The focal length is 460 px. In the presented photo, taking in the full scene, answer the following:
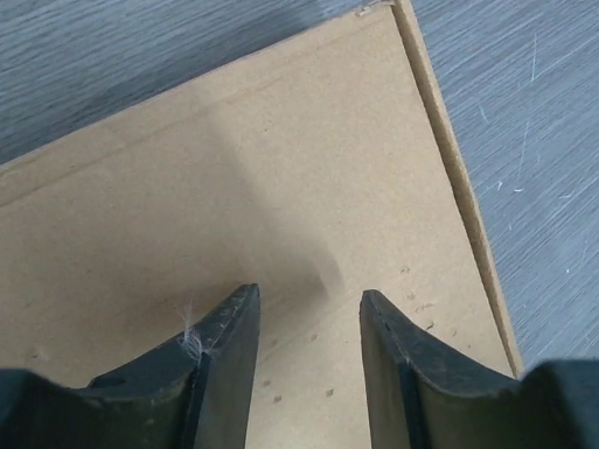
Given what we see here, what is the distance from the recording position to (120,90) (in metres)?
0.179

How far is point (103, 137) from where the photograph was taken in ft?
0.411

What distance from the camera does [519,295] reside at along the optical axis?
0.295 m

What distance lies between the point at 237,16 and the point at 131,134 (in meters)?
0.095

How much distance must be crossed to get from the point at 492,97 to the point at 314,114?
16.4 cm

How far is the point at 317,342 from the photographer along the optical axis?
0.157 metres

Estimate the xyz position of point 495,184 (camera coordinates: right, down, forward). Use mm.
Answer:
(119, -24, 275)

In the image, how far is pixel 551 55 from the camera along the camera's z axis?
0.285 metres

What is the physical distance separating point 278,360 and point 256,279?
0.029 metres

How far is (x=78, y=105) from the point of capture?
0.567 feet

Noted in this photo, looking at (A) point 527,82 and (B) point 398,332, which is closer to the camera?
(B) point 398,332

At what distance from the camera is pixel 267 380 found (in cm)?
15.0

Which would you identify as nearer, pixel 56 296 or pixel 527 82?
pixel 56 296

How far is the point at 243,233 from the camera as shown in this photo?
0.143 meters

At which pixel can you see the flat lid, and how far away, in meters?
[288, 154], 0.146 meters

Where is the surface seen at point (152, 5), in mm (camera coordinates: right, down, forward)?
(-57, -85, 180)

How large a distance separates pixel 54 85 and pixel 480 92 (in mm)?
216

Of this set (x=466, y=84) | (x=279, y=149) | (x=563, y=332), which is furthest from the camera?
(x=563, y=332)
